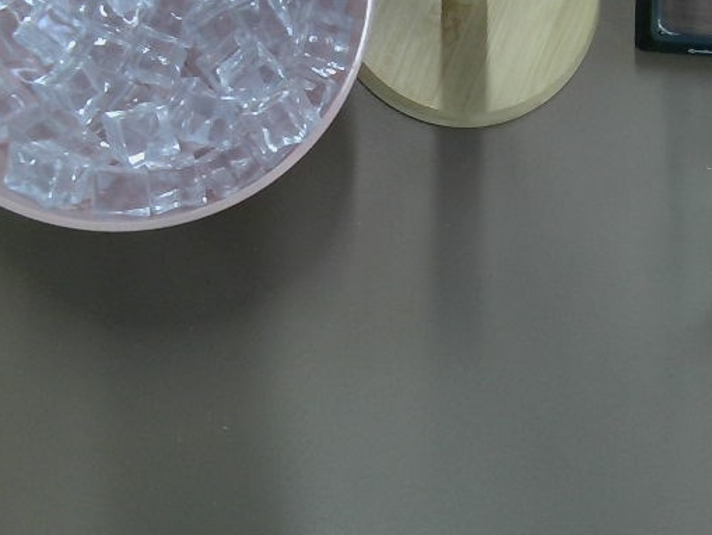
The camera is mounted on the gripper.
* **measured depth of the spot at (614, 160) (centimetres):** 35.5
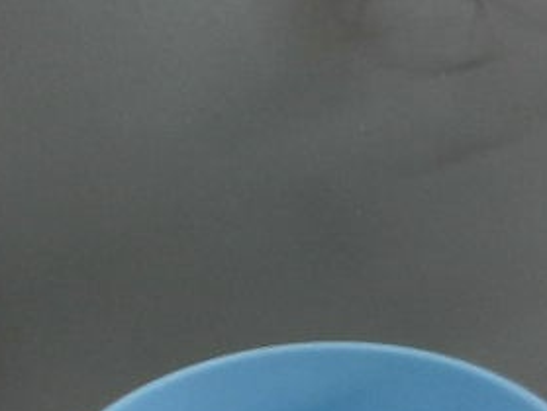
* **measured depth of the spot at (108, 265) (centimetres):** 41.3
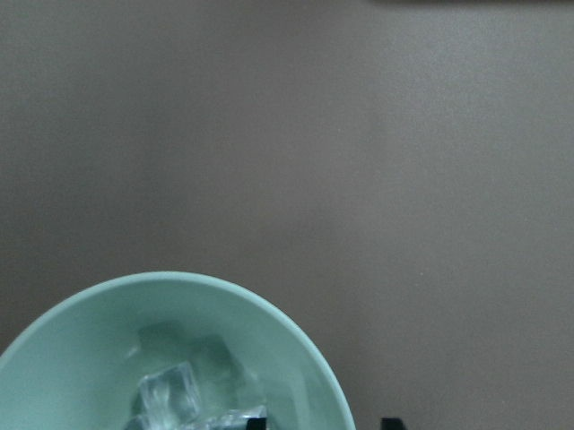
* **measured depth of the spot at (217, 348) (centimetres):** 18.4
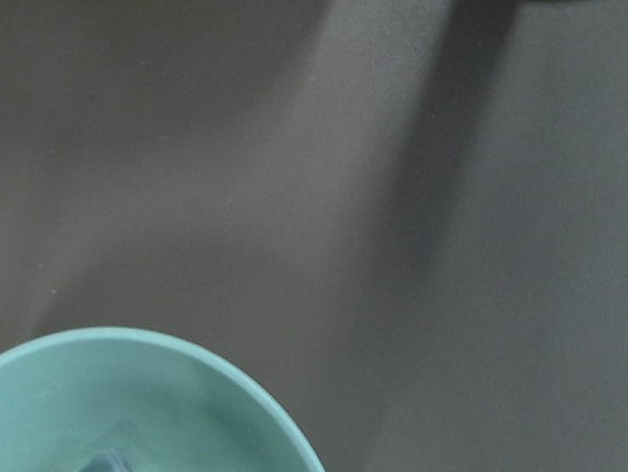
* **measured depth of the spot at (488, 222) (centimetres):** 22.0
